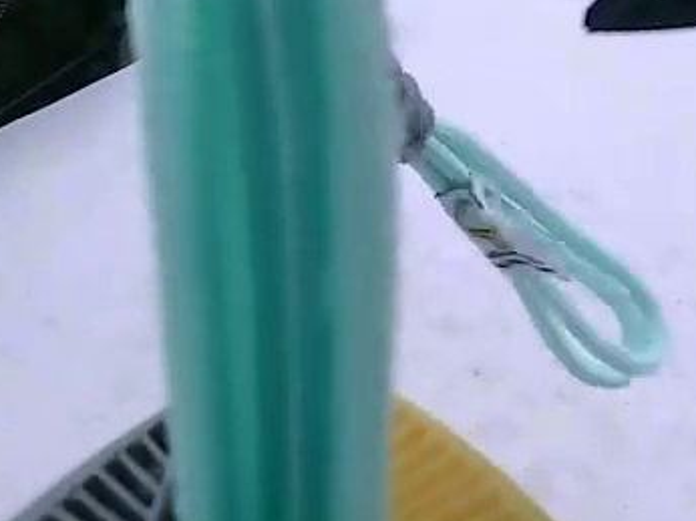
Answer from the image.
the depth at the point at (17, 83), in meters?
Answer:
I'd estimate 0.645m.
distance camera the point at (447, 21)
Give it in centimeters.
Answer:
About 52.9cm.
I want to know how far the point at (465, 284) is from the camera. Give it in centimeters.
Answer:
36.0cm.
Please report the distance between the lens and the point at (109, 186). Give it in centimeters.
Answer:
The depth is 43.9cm.
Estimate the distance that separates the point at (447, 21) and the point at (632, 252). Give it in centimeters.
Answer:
roughly 21.9cm
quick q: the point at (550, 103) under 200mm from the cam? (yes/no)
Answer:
no
